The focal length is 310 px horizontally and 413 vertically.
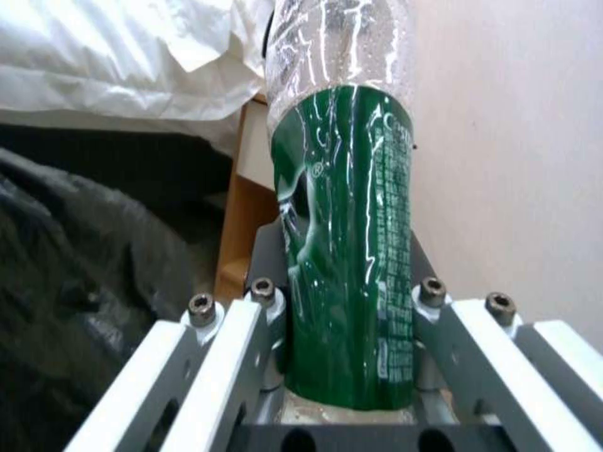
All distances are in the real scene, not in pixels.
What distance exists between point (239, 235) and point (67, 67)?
510 mm

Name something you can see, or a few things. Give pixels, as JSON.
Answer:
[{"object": "green label", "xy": [345, 251]}]

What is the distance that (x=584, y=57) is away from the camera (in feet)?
2.675

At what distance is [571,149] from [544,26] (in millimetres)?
266

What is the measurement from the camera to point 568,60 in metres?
0.828

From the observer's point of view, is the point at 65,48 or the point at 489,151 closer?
the point at 65,48

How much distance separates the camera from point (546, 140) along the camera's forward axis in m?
0.857

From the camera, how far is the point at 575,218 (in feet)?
2.772

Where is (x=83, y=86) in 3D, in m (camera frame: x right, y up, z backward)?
(-0.316, 0.152, -0.435)

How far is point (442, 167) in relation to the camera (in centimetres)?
95.6

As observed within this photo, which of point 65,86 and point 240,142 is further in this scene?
point 240,142

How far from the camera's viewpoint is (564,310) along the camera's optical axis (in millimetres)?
868

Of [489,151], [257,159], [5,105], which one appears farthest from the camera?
[489,151]

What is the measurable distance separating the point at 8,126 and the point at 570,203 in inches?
48.64

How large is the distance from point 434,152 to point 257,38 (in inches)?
23.98

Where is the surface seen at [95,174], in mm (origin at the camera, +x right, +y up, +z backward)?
(-385, 73, -561)

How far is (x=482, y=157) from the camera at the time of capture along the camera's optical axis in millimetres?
915

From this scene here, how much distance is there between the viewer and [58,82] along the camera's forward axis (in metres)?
0.407
